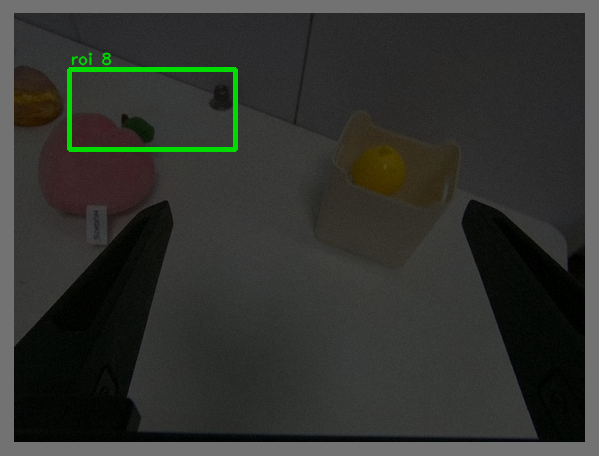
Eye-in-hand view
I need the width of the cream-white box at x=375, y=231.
11.3 cm
